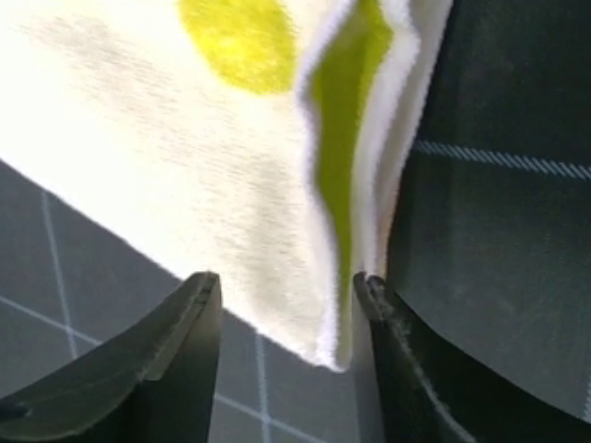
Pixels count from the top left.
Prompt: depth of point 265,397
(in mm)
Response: About 243 millimetres

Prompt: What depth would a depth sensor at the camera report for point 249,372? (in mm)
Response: About 243 millimetres

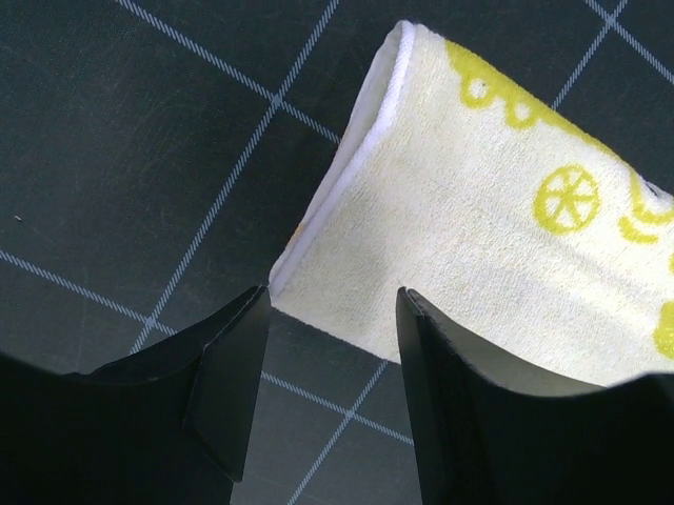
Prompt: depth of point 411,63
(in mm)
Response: About 139 millimetres

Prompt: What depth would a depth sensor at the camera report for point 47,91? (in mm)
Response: About 151 millimetres

